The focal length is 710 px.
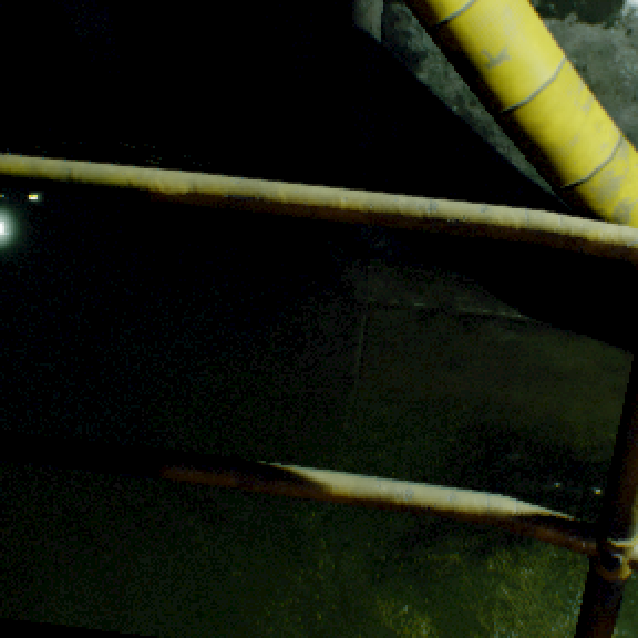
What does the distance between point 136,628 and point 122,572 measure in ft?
0.99

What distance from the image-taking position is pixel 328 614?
3105mm

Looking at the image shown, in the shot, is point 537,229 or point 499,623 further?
point 499,623

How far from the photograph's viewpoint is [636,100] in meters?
3.61

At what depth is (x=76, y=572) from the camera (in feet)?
11.0

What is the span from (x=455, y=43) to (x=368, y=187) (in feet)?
5.05

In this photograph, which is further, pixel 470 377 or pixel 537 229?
pixel 470 377

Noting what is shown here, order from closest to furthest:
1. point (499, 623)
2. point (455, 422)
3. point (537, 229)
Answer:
1. point (537, 229)
2. point (499, 623)
3. point (455, 422)

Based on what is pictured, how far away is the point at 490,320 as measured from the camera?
170 inches

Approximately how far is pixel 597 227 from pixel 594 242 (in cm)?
2

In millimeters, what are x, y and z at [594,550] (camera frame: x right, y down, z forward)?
(436, 358, 1097)

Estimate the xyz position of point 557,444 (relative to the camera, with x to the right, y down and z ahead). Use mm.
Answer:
(1292, 661, 3731)

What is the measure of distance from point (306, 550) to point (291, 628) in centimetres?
40

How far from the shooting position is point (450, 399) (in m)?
4.03

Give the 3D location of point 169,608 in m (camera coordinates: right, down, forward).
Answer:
(-0.57, 1.15, 3.18)

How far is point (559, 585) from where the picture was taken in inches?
125

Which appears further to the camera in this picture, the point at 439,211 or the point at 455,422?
the point at 455,422

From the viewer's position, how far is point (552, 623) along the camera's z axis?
3.00 meters

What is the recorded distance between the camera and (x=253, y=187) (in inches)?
39.8

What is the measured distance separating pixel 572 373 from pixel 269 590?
2.03 meters

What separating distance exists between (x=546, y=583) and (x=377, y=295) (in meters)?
1.98

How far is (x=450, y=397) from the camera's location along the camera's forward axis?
159 inches

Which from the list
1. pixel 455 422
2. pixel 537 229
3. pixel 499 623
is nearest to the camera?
pixel 537 229
